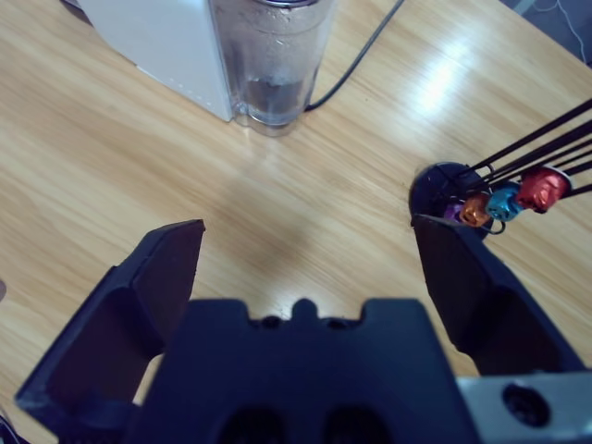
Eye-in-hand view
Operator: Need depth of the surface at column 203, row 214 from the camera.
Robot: Approximately 11.8 inches
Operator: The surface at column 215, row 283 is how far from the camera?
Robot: Approximately 11.4 inches
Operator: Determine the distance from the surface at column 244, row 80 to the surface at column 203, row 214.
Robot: Approximately 5.5 inches
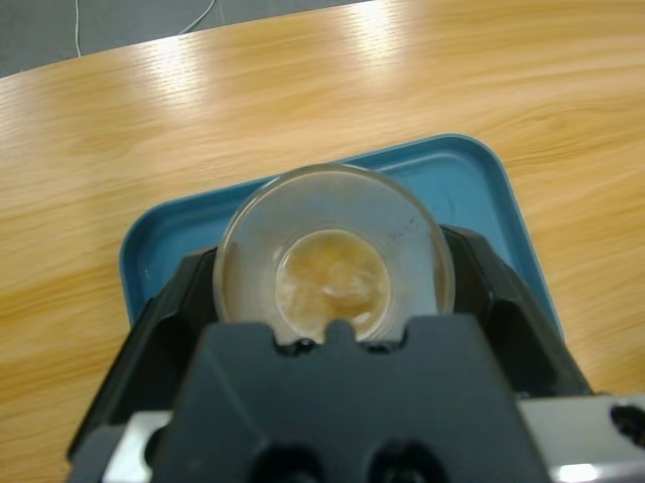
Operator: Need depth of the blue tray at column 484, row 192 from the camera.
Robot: Approximately 7.8 inches
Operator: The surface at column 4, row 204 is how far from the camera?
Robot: Approximately 7.3 inches
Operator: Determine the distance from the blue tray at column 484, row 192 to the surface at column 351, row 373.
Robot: Approximately 7.5 inches
